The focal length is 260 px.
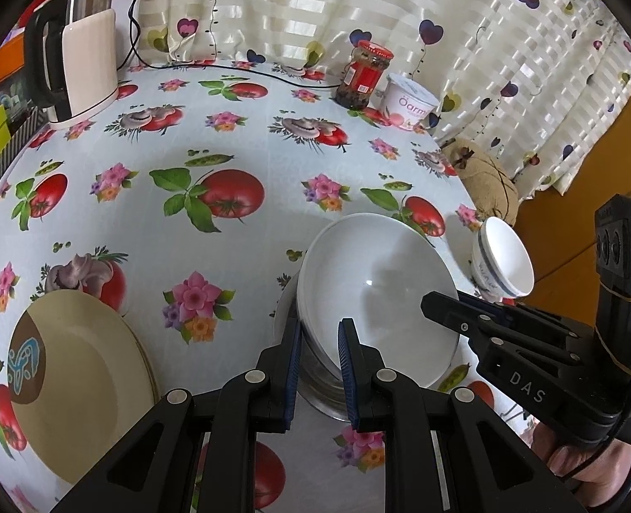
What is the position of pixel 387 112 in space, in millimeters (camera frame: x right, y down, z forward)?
(139, -281, 431)

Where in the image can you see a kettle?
[89, 60]

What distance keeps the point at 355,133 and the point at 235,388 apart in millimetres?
394

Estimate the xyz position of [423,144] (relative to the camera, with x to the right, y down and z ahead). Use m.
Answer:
(0.214, -0.224, 0.443)

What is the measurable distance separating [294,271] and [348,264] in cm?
6.4

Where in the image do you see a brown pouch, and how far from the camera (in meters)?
(485, 177), 0.545 meters

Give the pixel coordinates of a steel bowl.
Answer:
[323,392]

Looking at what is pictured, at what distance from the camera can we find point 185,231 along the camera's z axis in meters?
0.21

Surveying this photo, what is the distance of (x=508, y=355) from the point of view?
0.08 m

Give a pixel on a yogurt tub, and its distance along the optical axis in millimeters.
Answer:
(410, 102), 386 millimeters

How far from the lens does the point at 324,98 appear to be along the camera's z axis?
41.7 centimetres

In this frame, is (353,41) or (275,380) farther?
(353,41)

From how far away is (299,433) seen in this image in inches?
6.20

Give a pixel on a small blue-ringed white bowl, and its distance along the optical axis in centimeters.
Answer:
[506, 256], 29.0 centimeters

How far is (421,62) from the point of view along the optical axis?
0.43m

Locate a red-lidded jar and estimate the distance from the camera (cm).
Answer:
(362,75), 35.5 cm

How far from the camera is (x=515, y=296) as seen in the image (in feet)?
0.76

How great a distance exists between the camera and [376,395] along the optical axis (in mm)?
71

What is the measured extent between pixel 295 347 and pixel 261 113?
34.7 cm

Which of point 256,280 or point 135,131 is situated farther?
point 135,131

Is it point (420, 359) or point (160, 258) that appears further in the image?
point (160, 258)

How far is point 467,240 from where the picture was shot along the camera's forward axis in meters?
0.33

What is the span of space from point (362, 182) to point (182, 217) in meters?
0.21
